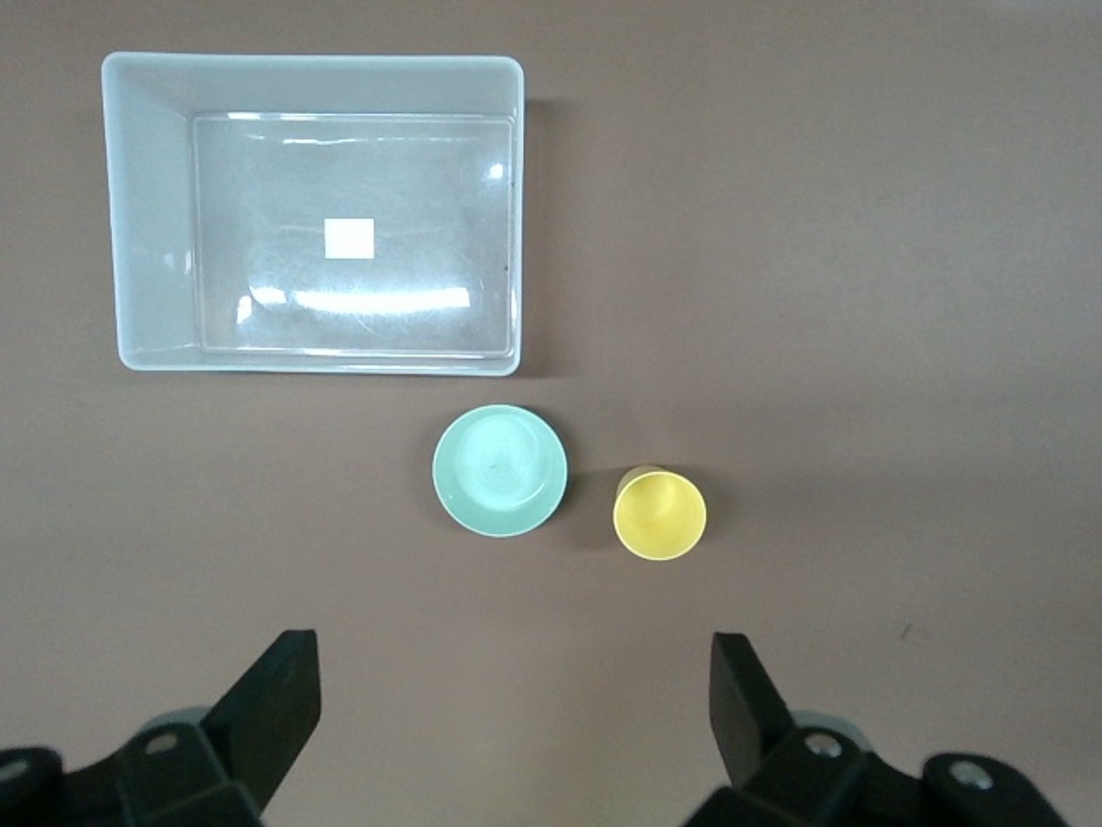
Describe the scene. A clear rectangular plastic bin sits on a plain brownish-grey surface, with a small turquoise bowl and a yellow cup nearby. All three containers look empty. Two black gripper fingers reach in from the bottom edge.
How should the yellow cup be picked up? Grip gently around its sides
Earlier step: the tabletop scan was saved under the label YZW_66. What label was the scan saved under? The scan was saved under the label YZW_66.
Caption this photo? Gripper facing a bin, bowl and cup
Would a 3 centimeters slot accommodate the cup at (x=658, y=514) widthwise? no
